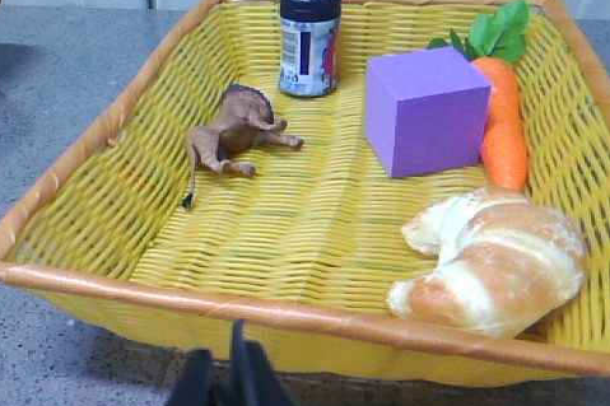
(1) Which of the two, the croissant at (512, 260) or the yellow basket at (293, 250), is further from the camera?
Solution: The yellow basket
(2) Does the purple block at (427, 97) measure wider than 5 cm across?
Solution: Yes
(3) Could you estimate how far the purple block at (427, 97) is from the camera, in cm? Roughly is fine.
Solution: Approx. 38 cm
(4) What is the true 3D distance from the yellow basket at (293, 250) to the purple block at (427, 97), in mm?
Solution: Approx. 125 mm
